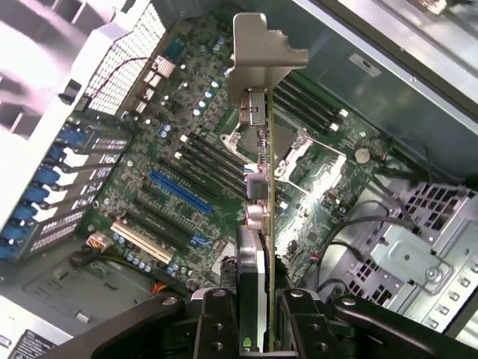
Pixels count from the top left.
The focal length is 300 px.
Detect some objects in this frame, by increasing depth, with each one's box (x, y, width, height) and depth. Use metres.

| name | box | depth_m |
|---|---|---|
| black cable | [314, 216, 103, 72] | 0.325 |
| black cable | [69, 245, 32, 22] | 0.331 |
| blue expansion slot | [149, 171, 65, 44] | 0.368 |
| white expansion slot | [111, 221, 61, 43] | 0.371 |
| green motherboard | [82, 16, 308, 274] | 0.378 |
| black cable | [316, 278, 33, 16] | 0.382 |
| black cable | [391, 136, 43, 47] | 0.388 |
| black cable | [376, 167, 53, 15] | 0.392 |
| black cable | [372, 177, 41, 46] | 0.398 |
| black cable | [330, 240, 34, 23] | 0.402 |

